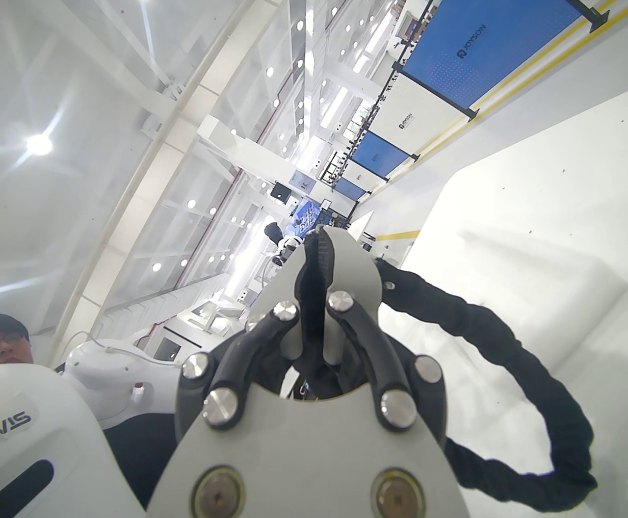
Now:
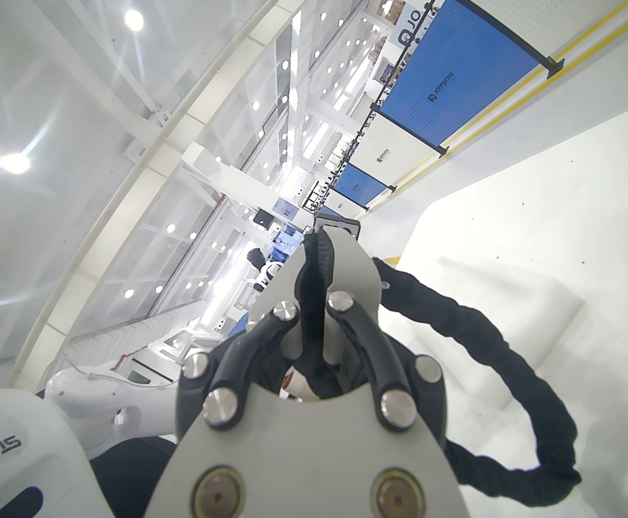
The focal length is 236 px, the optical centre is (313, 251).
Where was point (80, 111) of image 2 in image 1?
[95, 89]
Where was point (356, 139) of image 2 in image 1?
[376, 104]
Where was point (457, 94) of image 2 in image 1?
[491, 49]
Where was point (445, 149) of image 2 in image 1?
[475, 112]
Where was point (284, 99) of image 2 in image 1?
[300, 63]
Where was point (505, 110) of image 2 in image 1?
[543, 67]
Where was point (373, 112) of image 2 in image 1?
[395, 72]
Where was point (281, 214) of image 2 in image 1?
[298, 187]
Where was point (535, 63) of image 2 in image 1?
[577, 14]
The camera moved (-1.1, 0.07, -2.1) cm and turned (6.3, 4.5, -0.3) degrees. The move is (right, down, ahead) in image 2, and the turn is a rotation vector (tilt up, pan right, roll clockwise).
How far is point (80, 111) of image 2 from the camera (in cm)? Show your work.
Same point in image 1: (95, 89)
Lens distortion: too large to triangulate
Estimated depth ≈ 278.2 cm
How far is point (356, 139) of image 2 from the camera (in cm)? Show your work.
Same point in image 1: (376, 104)
Lens distortion: small
Corrected for the turn = (376, 104) rotated by (-6.3, -4.5, 0.3) degrees = (354, 140)
Parallax in x = 354 − 356 = -2 px, too small to triangulate
Estimated depth ≈ 354.0 cm
